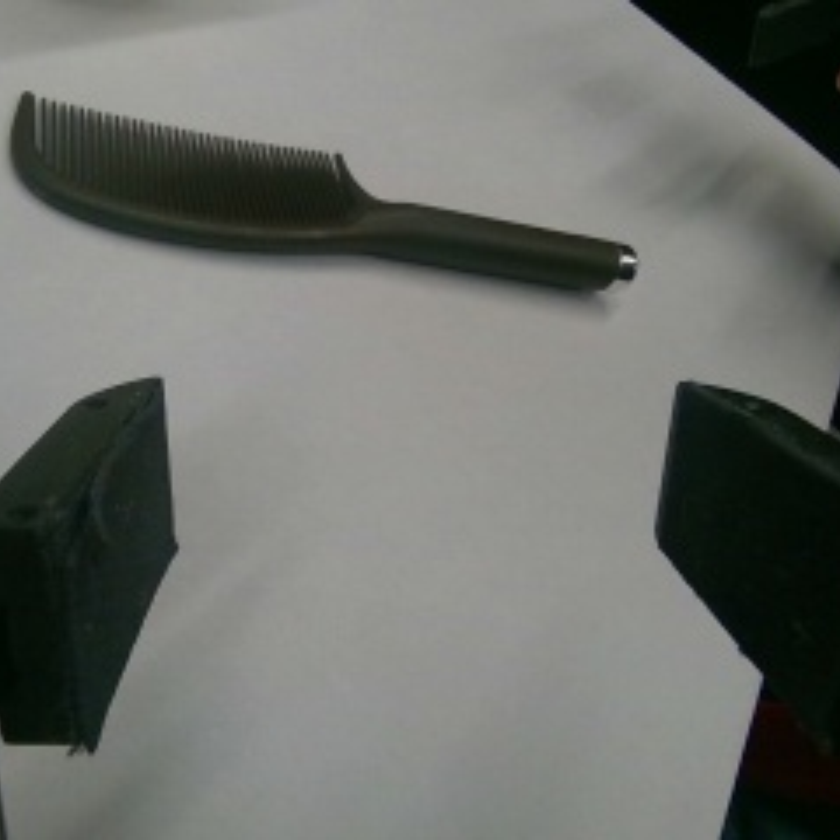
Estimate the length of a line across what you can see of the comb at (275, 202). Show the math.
Real size ≈ 21.6 cm
Edges: (11, 151), (633, 272)
Apparent size = √((633 - 11)² + (272 - 151)²) = 634 px
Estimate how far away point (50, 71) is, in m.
0.239
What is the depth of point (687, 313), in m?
0.327
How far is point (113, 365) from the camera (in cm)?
18.9
